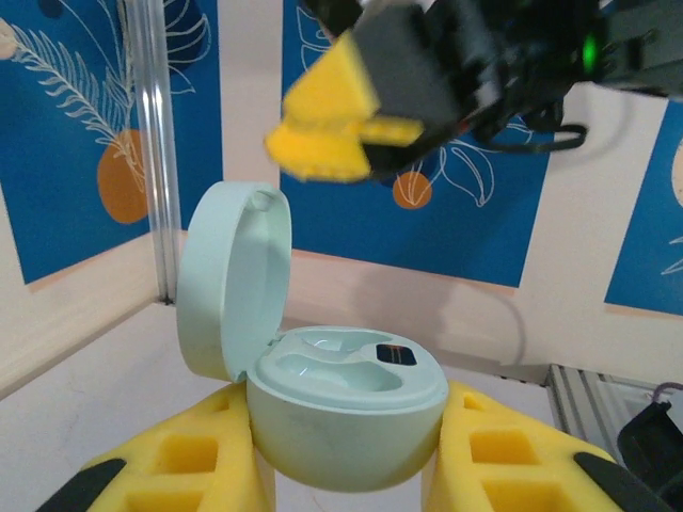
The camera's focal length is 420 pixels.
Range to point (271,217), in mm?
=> ~108 millimetres
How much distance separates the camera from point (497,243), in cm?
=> ~65 centimetres
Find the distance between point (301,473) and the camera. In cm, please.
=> ~7 centimetres
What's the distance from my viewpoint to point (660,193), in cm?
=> ~57 centimetres
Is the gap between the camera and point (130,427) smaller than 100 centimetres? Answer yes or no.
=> yes
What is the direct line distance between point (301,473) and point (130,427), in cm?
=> ~54 centimetres
